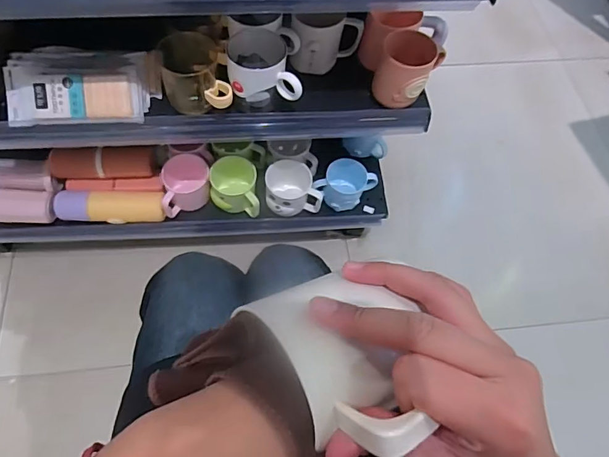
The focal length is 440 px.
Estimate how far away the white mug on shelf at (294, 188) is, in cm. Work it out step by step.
Endpoints: (265, 196), (323, 196)
Actual size ≈ 11.9 cm
Size in the image = 323 − 265 = 58 px
Depth = focal length × actual size ÷ size in the image = 440 × 11.9 ÷ 58 = 90.3 cm
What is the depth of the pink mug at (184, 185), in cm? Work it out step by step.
Endpoints: (173, 156), (173, 217)
Actual size ≈ 12.6 cm
Size in the image = 217 − 156 = 61 px
Depth = focal length × actual size ÷ size in the image = 440 × 12.6 ÷ 61 = 90.9 cm
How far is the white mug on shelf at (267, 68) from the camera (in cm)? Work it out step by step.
Endpoints: (229, 81), (300, 81)
Actual size ≈ 10.6 cm
Size in the image = 300 − 229 = 71 px
Depth = focal length × actual size ÷ size in the image = 440 × 10.6 ÷ 71 = 65.7 cm
